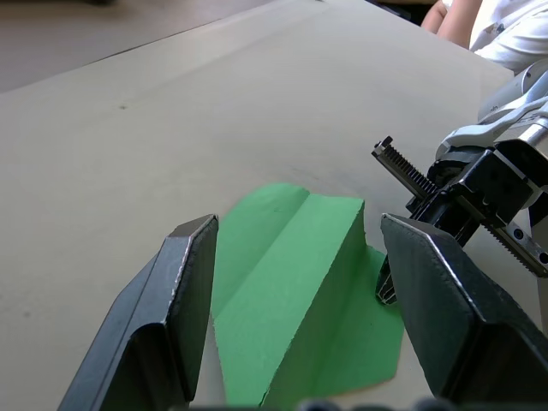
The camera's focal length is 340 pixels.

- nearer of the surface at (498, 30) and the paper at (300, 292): The paper at (300, 292).
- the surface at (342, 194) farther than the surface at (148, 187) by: 1.5 inches.
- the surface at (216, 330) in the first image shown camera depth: 5.8 inches.
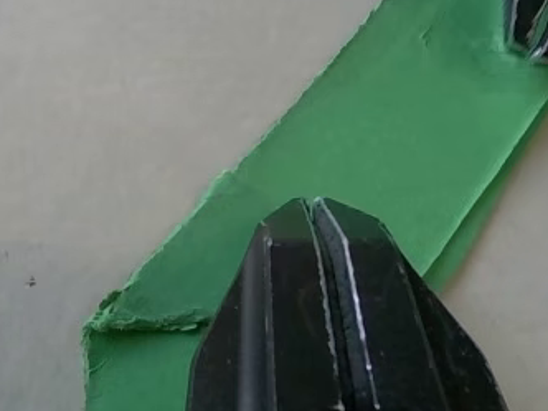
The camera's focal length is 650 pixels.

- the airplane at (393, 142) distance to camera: 4.3 inches.
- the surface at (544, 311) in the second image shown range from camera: 3.9 inches.
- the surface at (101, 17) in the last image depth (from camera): 4.6 inches.
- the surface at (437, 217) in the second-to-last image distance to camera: 7.7 inches.
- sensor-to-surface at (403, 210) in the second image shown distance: 4.1 inches.
